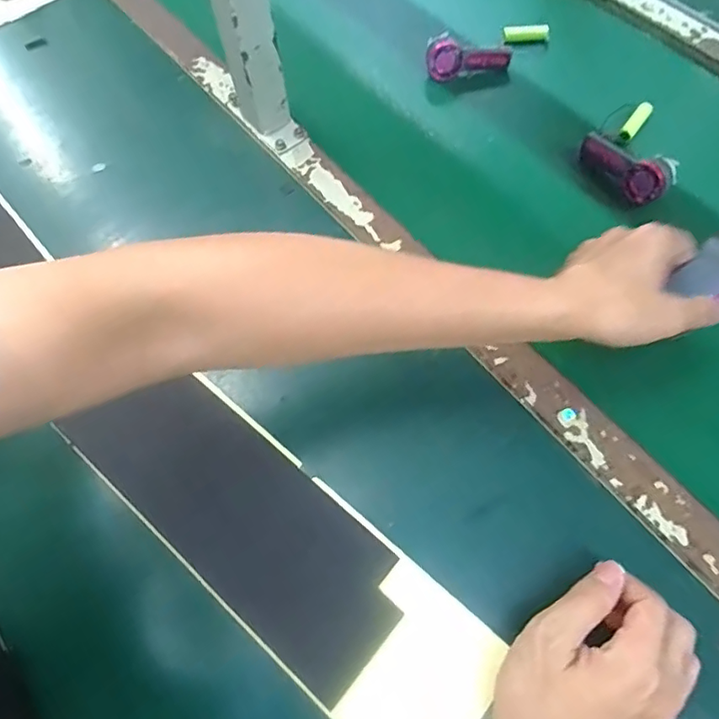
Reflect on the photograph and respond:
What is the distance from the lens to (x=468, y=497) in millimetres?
403

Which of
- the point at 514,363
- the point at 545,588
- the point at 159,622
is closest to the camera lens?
the point at 545,588

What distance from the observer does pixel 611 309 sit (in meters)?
0.352

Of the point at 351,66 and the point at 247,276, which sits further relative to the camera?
the point at 351,66

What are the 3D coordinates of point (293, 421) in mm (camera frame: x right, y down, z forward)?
(-54, 50, 446)

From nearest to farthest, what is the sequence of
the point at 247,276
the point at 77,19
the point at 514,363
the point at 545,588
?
the point at 247,276 → the point at 545,588 → the point at 514,363 → the point at 77,19

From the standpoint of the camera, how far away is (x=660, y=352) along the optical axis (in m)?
0.481

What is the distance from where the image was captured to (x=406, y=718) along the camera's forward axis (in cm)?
34.4

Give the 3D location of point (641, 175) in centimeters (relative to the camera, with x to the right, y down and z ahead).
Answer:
(26.7, -17.4, 51.7)

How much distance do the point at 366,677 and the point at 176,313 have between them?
262 millimetres

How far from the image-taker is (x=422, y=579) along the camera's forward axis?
1.234 feet

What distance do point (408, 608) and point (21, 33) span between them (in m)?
0.830

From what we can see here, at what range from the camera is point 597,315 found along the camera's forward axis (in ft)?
1.155

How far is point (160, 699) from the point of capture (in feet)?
1.221

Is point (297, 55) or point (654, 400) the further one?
point (297, 55)

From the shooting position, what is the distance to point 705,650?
363 millimetres

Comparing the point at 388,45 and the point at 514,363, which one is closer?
the point at 514,363

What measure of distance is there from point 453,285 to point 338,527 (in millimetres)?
199

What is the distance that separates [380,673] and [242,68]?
0.516 metres

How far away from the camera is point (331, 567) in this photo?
394mm

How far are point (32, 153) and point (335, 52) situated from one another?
1.202 feet

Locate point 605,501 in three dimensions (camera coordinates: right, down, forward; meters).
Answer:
(0.179, 0.103, 0.399)

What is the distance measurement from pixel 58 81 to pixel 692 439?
0.773 metres
